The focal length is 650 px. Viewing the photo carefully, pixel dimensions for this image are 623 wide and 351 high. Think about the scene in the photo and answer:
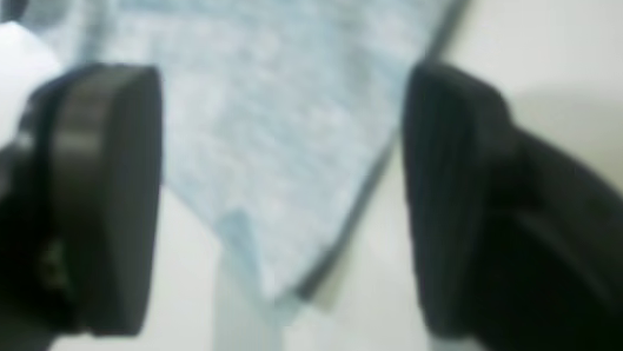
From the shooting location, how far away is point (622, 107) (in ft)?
0.37

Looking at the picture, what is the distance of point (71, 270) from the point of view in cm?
8.6

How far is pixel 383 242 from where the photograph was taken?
0.14 m

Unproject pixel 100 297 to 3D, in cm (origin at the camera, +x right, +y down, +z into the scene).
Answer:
(-3.0, 1.7, 9.0)

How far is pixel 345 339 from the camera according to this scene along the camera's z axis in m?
0.14

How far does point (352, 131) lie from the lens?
14.2cm

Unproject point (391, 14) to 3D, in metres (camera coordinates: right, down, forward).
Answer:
(0.017, -0.034, 0.136)

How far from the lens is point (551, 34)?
0.12m

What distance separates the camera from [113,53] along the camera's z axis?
19.4 cm

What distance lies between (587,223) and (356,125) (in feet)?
0.24

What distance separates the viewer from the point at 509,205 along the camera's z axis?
0.08 meters

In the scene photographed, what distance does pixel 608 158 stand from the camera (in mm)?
113

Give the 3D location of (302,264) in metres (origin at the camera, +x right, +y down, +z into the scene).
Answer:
(-0.003, 0.020, 0.151)
